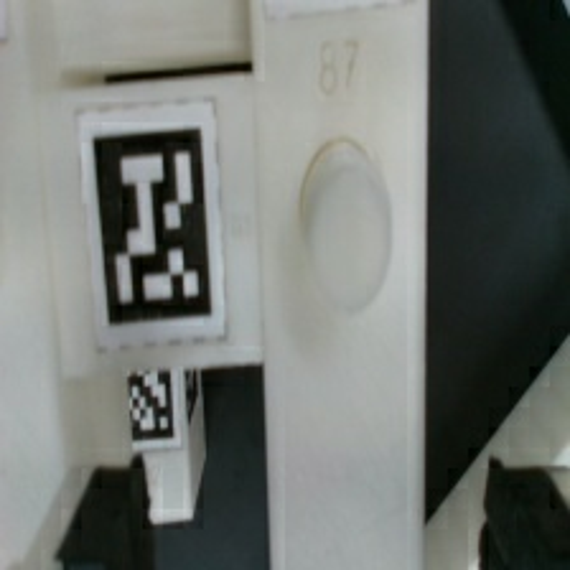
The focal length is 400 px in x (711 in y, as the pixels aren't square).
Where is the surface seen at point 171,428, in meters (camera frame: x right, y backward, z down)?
(-0.043, -0.149, 0.031)

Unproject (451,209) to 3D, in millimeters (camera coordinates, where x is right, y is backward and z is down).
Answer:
(67, -167, -16)

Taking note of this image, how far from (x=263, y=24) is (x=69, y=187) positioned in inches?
1.45

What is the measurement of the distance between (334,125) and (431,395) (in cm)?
12.9

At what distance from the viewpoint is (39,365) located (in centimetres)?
7.4

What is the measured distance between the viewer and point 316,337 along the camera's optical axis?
0.237ft

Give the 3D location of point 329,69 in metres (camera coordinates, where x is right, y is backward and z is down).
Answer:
(0.007, -0.067, -0.020)

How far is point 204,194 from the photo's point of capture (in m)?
0.069

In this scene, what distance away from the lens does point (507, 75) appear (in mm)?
160

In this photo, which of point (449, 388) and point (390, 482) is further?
point (449, 388)

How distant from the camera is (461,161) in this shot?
0.165 metres

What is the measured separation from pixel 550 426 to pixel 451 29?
99 millimetres

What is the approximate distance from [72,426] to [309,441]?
45mm

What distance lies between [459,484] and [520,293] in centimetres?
5.4

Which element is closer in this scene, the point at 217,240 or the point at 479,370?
the point at 217,240

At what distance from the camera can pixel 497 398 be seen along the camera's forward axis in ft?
0.580

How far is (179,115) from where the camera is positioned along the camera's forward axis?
6.8 cm

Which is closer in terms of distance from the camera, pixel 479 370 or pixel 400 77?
pixel 400 77

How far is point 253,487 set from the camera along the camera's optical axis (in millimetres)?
186

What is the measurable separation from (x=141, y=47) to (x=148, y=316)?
28mm

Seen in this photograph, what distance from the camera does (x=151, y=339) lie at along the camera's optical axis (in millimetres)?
73
